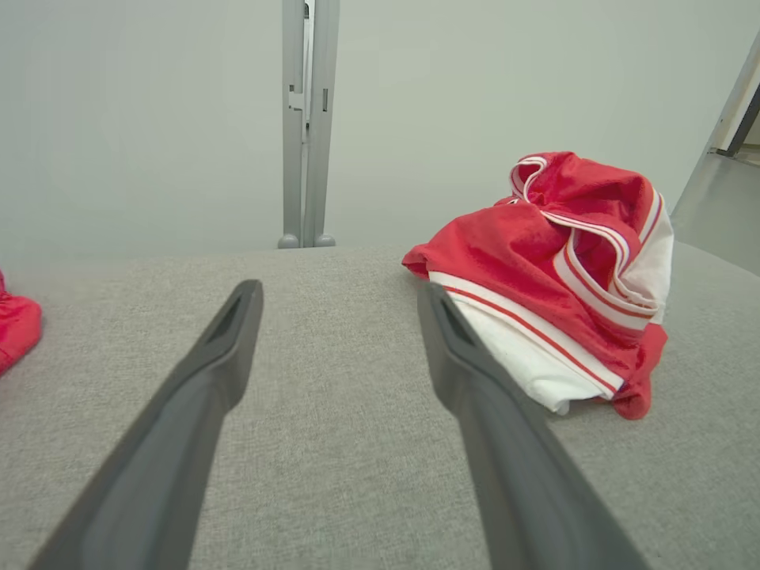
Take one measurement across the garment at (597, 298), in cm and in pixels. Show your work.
Actual span ~ 15.4 cm
Edges: (503, 198), (657, 363)
Span in the image = sqrt((657 - 503)**2 + (363 - 198)**2) = 226 px
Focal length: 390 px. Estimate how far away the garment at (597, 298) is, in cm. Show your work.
Distance from the camera = focal length * actual span / span in the image = 390 * 15.4 / 226 = 26.6 cm
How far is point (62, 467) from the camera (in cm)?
19.3
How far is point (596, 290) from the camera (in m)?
0.239
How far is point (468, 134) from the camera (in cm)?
72.5
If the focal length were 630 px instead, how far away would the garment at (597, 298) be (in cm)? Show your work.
Distance from the camera = focal length * actual span / span in the image = 630 * 15.4 / 226 = 42.9 cm
